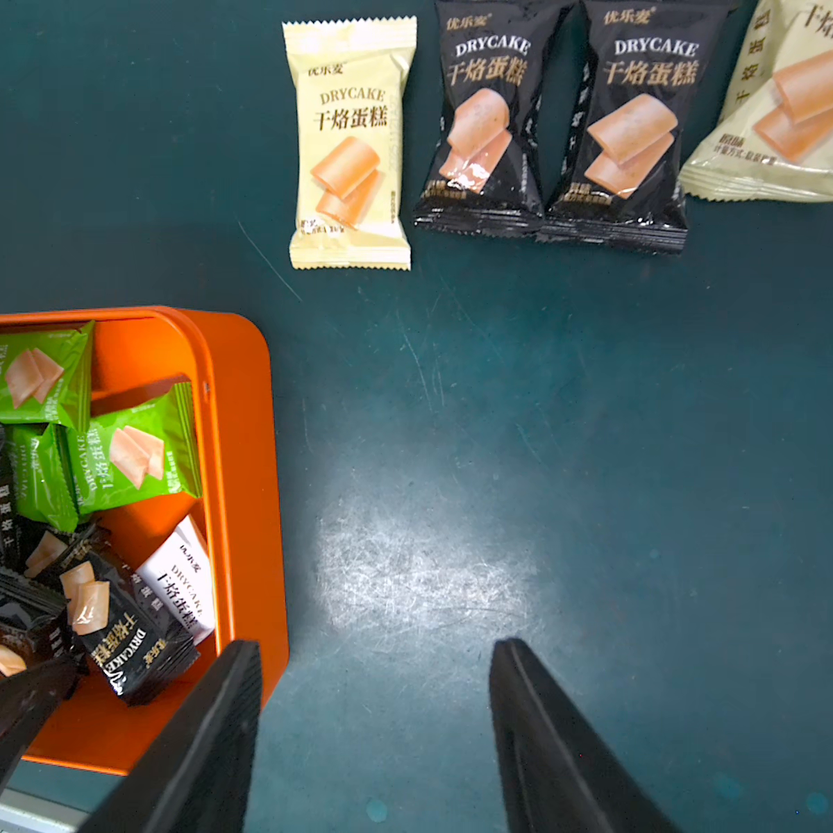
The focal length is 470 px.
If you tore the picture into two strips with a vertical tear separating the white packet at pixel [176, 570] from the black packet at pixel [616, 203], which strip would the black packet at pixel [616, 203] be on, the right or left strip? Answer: right
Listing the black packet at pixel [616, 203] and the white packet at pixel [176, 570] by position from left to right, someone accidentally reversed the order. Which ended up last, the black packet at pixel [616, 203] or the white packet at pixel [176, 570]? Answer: the white packet
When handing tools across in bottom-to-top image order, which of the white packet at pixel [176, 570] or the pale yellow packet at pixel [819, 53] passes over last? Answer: the pale yellow packet
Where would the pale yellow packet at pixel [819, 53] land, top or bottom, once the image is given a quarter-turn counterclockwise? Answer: top
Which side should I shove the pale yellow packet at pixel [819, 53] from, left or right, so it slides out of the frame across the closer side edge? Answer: left
